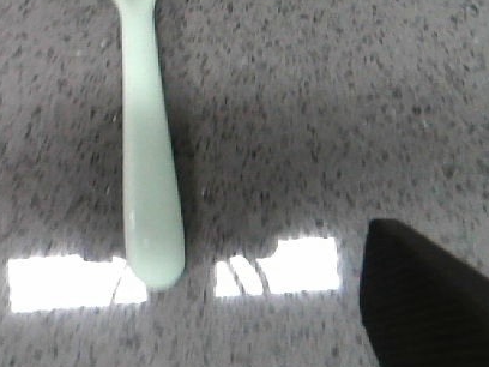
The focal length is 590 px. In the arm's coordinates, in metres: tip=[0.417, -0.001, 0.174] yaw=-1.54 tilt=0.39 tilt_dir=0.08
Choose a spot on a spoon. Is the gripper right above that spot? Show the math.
Spoon: pixel (143, 131)
Where the gripper would land: (170, 200)
Error right in the image ≈ -0.010 m
Error up in the image ≈ 0.025 m
Image right, in the arm's axes = (cos(yaw), sin(yaw)) = (cos(-1.54), sin(-1.54)) = (0.031, -1.000)
Image up, in the arm's axes = (-sin(yaw), cos(yaw)) = (1.000, 0.031)
Move = error right * image right + error up * image up = -0.010 * (0.031, -1.000) + 0.025 * (1.000, 0.031) = (0.025, 0.011) m
Goal = tip + move = (0.417, -0.001) + (0.025, 0.011) = (0.442, 0.010) m
Length of the move = sqrt(0.025^2 + 0.011^2) = 0.027 m
Lined up (within 0.02 m)? 0.027 >= 0.02, so no
